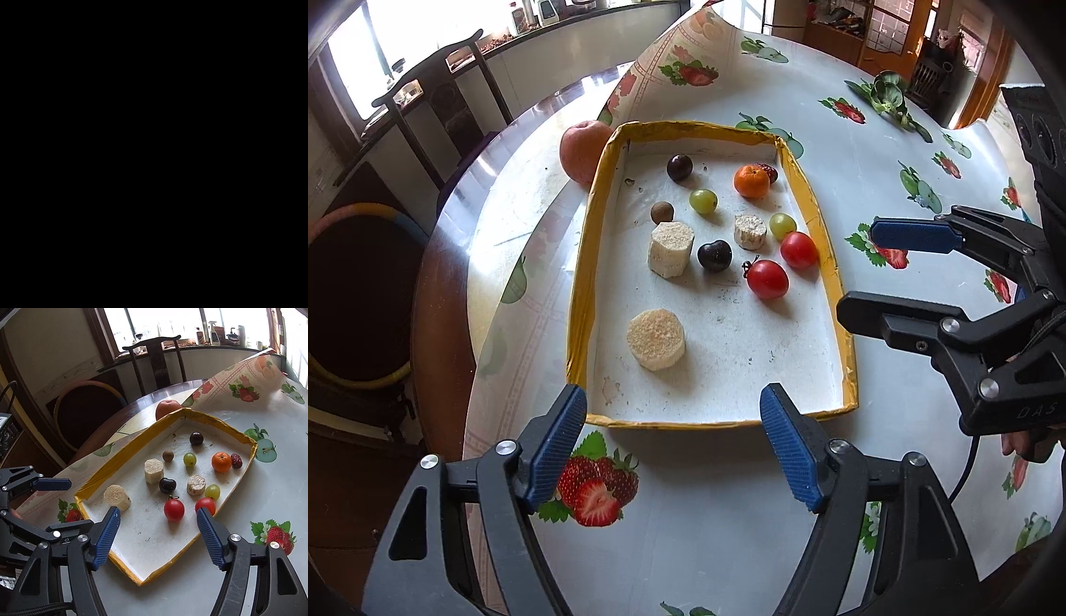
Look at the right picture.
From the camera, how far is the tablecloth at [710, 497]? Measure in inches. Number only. 6.8
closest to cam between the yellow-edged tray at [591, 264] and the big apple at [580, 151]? yellow-edged tray
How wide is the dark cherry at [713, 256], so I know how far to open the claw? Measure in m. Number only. 0.028
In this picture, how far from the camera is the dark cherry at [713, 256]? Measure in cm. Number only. 22.3
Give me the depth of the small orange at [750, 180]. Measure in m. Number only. 0.254
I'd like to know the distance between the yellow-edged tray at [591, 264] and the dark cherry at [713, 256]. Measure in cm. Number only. 9.4
